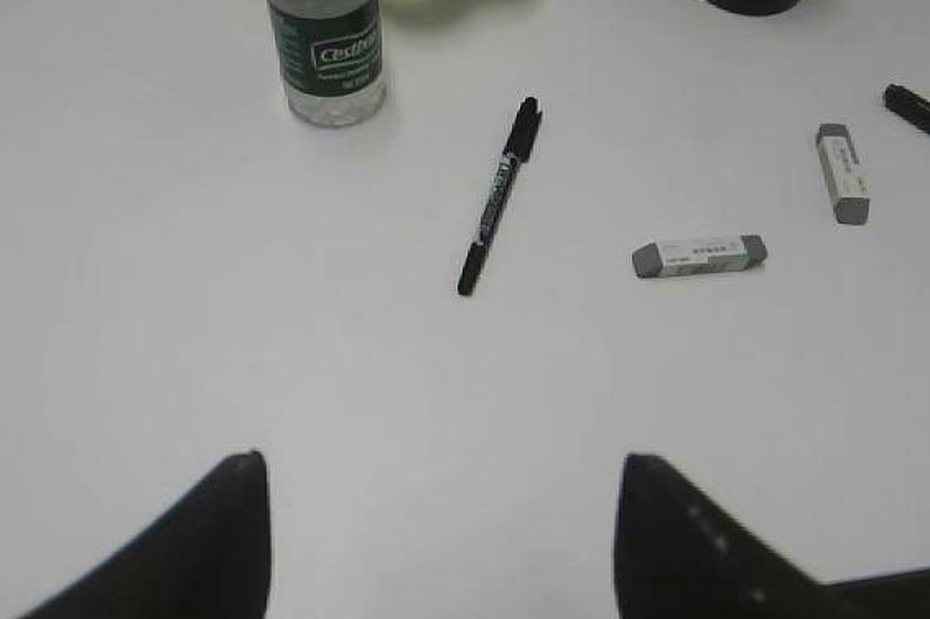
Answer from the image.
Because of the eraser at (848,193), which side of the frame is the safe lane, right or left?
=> Left
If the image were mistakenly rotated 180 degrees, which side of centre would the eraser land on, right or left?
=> Left
